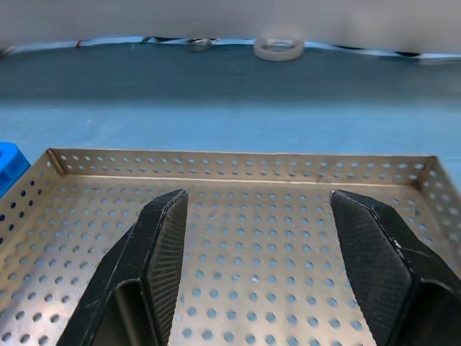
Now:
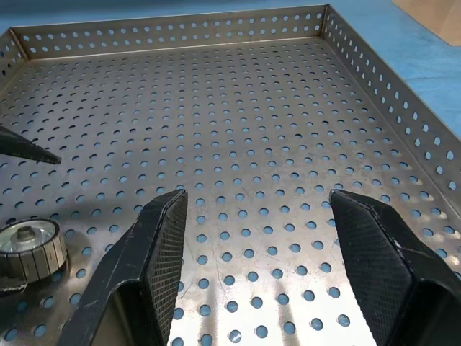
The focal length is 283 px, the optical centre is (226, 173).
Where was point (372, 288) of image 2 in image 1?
on the gripper
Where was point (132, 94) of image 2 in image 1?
hidden
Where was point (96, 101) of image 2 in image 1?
hidden
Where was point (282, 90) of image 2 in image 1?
hidden
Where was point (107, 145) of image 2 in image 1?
out of view
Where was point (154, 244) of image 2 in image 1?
on the gripper
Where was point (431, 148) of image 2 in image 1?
out of view
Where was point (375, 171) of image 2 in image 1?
out of view
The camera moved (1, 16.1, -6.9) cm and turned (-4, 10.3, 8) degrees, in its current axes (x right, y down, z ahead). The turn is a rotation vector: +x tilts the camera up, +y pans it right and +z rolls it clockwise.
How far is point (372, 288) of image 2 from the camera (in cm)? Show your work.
In image 1: it moves with the camera, so can't triangulate
Estimated depth ~ 7.2 cm
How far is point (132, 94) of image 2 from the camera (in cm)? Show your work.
In image 1: hidden, so can't triangulate
Estimated depth ~ 29.9 cm
